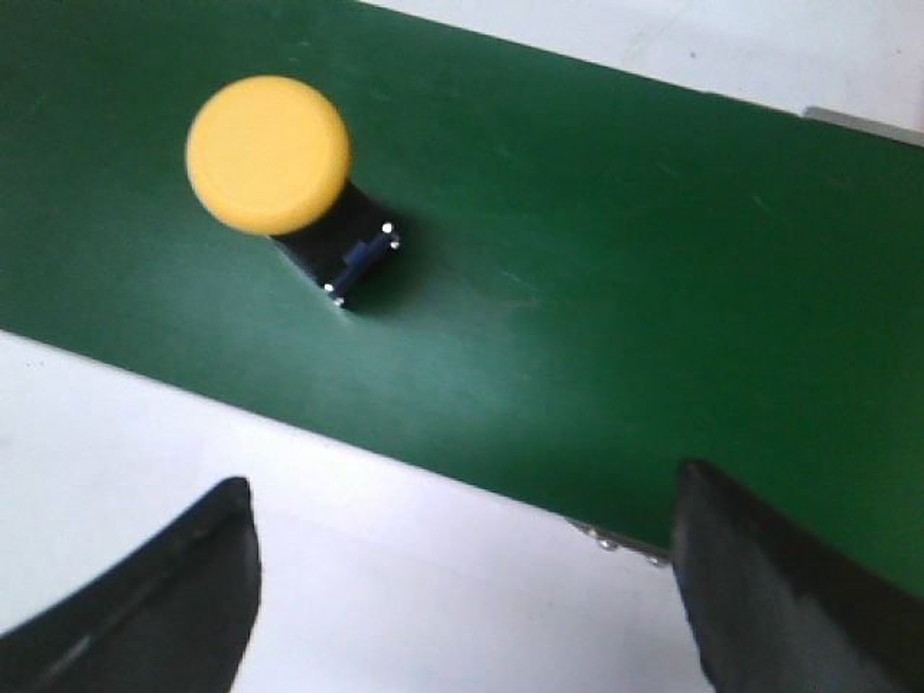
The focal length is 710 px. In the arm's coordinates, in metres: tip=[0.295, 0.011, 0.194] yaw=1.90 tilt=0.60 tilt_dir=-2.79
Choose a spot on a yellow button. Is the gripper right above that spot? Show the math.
Yellow button: pixel (267, 143)
Where the gripper would land: (482, 514)
Offset right in the image ≈ -0.044 m
Offset up in the image ≈ 0.082 m
Image right, in the arm's axes = (cos(yaw), sin(yaw)) = (cos(1.90), sin(1.90)) = (-0.323, 0.946)
Image up, in the arm's axes = (-sin(yaw), cos(yaw)) = (-0.946, -0.323)
Move = offset right × image right + offset up × image up = -0.044 × (-0.323, 0.946) + 0.082 × (-0.946, -0.323) = (-0.063, -0.068) m
Goal = tip + move = (0.295, 0.011) + (-0.063, -0.068) = (0.232, -0.057) m
Length of the move = √((-0.063)² + (-0.068)²) = 0.093 m
Lined up (within 0.02 m)? 0.093 ≥ 0.02, so no
